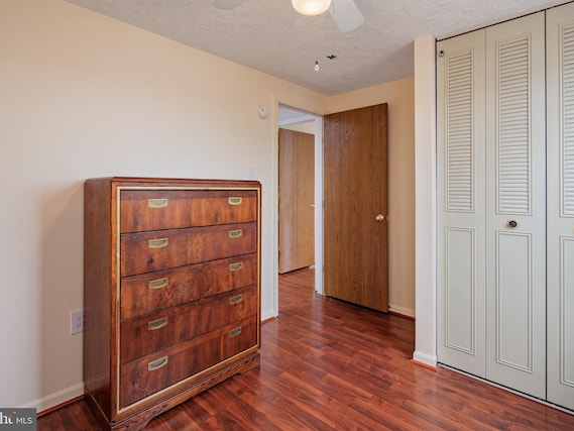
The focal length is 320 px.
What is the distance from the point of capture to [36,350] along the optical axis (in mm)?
1763

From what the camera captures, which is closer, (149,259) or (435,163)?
(149,259)

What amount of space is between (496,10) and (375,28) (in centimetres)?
68

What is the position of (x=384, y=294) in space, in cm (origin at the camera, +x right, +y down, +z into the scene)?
(97, 78, 319)

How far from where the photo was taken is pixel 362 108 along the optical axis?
3.28 meters

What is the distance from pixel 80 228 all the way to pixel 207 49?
155 cm

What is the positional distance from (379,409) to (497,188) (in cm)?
150

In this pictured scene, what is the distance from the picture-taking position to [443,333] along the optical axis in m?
2.24

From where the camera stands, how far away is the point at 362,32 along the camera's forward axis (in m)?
2.12

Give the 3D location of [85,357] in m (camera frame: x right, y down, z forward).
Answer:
(-1.18, 0.83, 1.89)

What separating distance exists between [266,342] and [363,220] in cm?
156

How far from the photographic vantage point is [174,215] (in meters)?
1.75

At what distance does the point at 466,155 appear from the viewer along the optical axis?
212 cm

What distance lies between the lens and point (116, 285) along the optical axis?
157 cm

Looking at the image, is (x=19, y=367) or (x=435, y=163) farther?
(x=435, y=163)

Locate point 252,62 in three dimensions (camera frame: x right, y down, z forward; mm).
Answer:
(-280, -1262, 2653)

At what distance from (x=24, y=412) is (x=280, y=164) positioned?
3.72m

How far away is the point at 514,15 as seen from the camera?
1.89m

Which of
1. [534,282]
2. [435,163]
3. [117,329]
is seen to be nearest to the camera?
[117,329]

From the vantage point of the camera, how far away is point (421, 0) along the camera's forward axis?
1.76 m

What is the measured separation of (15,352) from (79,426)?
508 millimetres

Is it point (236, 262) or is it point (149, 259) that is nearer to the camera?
point (149, 259)

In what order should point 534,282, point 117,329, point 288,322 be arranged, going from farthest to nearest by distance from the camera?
point 288,322 > point 534,282 > point 117,329
